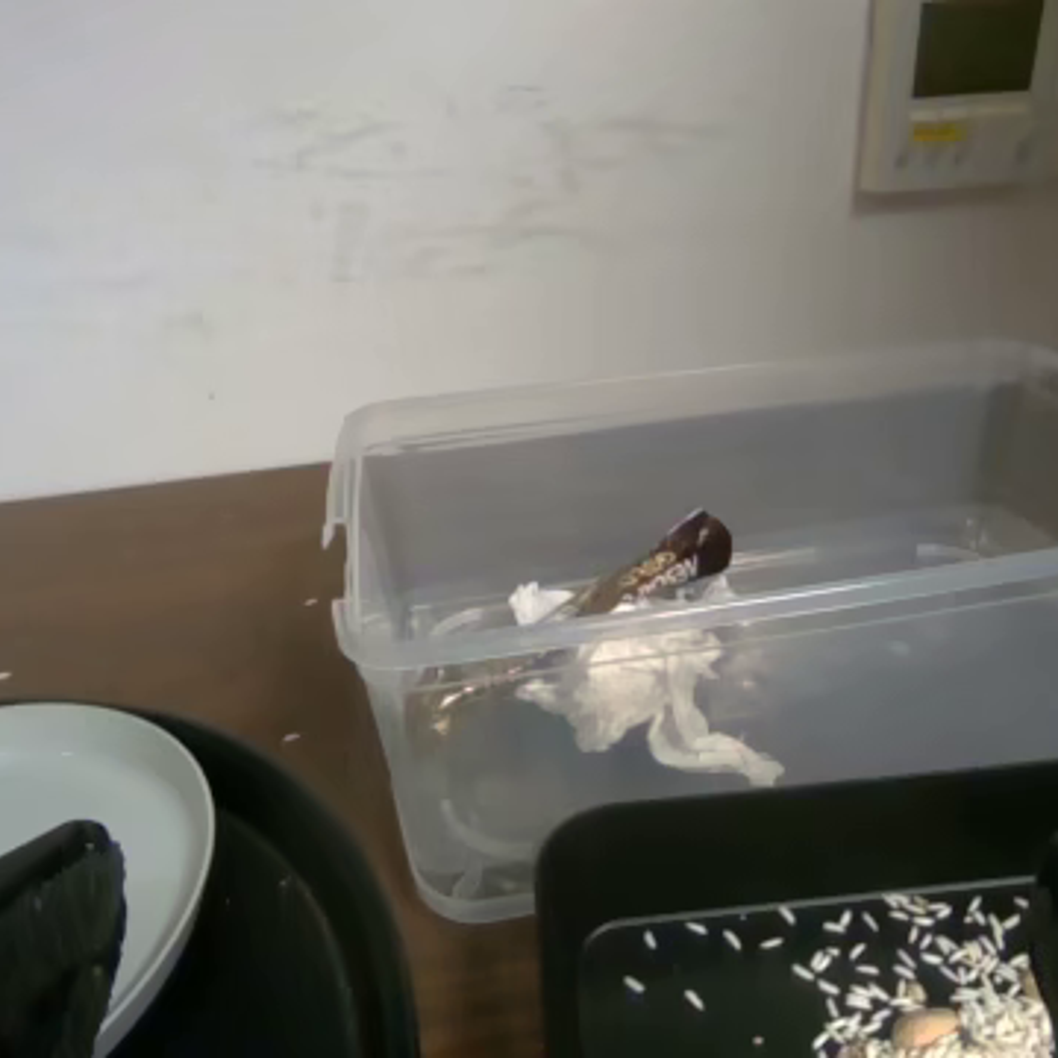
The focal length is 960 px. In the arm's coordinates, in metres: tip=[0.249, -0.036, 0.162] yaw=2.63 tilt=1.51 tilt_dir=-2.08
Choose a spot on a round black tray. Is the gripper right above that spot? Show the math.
Round black tray: at (289, 985)
Spot straight below the gripper: below the picture
Offset right in the picture ≈ -0.093 m
Offset up in the picture ≈ 0.115 m
Picture right, in the arm's axes = (cos(yaw), sin(yaw)) = (cos(2.63), sin(2.63)) = (-0.872, 0.490)
Picture up, in the arm's axes = (-sin(yaw), cos(yaw)) = (-0.490, -0.872)
Move = offset right * picture right + offset up * picture up = -0.093 * (-0.872, 0.490) + 0.115 * (-0.490, -0.872) = (0.025, -0.146) m
New position = tip + move = (0.249, -0.036) + (0.025, -0.146) = (0.274, -0.182) m
Length of the move = sqrt(0.025^2 + (-0.146)^2) = 0.148 m
Lined up (within 0.02 m)? 0.148 >= 0.02, so no
